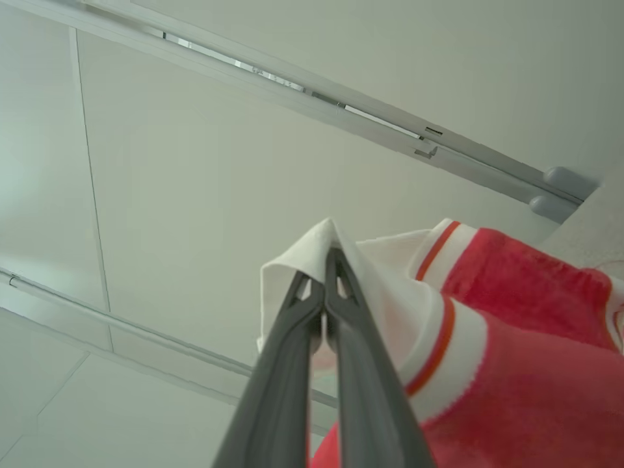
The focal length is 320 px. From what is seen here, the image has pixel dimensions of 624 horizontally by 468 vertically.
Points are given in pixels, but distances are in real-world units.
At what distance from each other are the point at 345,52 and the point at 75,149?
0.689m

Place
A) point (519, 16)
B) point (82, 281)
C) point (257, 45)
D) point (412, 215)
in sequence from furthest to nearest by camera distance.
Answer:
point (82, 281)
point (412, 215)
point (257, 45)
point (519, 16)

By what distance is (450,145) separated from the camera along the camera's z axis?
1.924ft

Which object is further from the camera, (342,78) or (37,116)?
(37,116)

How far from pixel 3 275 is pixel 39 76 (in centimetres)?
81.9

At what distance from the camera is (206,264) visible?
89.3cm

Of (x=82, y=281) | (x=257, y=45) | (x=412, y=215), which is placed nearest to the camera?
(x=257, y=45)

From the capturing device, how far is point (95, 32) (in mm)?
601

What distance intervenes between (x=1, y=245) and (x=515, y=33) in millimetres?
1483

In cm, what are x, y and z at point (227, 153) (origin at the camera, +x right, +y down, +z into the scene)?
(-18.0, -17.4, 68.7)

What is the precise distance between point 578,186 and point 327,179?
1.528 ft

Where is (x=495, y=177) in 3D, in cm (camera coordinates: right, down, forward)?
(34.6, -10.6, 59.6)

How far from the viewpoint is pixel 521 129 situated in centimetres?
54.7

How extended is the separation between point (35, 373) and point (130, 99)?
3.359ft

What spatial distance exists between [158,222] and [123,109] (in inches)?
11.29

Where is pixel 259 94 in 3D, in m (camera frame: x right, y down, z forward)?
(-0.100, -0.264, 0.604)

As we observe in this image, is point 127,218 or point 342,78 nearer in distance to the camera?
point 342,78

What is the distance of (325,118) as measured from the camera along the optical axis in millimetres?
604

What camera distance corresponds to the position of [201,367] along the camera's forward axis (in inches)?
44.57

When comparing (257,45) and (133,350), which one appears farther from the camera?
(133,350)

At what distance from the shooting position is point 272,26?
1.768 ft

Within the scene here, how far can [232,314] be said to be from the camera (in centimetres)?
98.8

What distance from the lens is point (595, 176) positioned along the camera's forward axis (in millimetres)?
563
